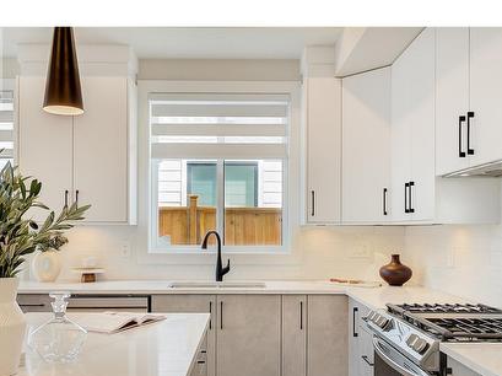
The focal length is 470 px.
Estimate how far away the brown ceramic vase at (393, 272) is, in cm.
346.5
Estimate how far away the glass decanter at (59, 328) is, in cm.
149.2
